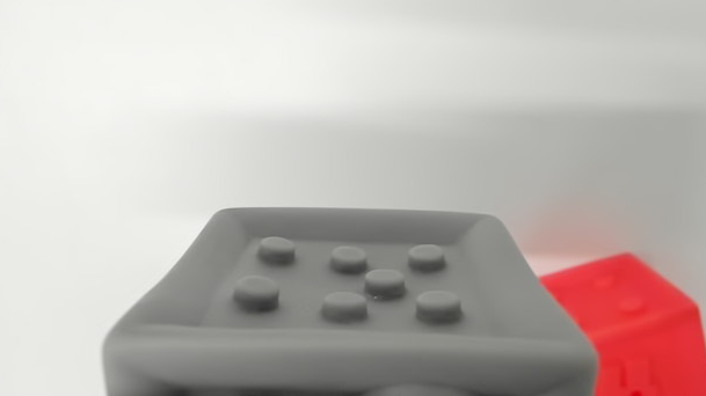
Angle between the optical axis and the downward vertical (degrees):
14 degrees
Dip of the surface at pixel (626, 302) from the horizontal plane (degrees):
86 degrees
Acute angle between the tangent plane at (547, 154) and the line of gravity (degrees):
90 degrees
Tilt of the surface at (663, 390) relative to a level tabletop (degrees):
2 degrees
